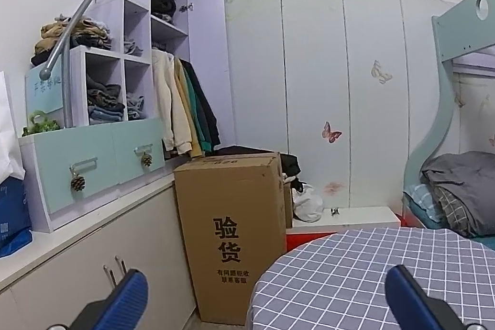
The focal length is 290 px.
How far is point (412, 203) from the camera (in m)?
1.708
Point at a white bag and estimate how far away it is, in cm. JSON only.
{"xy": [309, 205], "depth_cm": 171.8}
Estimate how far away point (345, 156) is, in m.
1.843
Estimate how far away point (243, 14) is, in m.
1.703
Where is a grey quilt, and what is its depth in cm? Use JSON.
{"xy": [492, 194], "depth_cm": 111.6}
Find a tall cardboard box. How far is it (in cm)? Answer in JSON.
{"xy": [229, 199], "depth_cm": 124.9}
